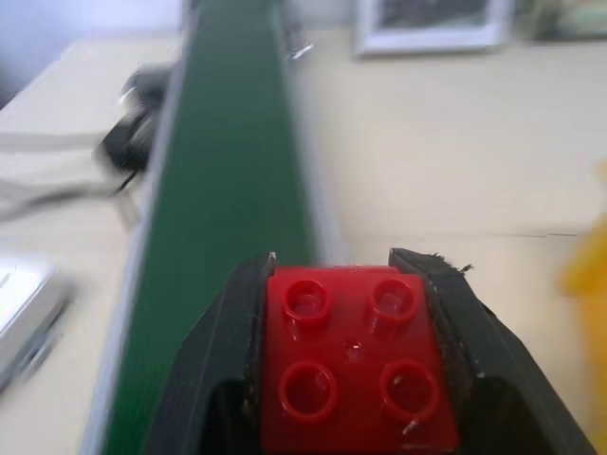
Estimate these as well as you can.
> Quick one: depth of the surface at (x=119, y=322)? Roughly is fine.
~16 cm
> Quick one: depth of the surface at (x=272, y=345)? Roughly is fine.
~7 cm
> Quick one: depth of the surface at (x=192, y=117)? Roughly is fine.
~27 cm
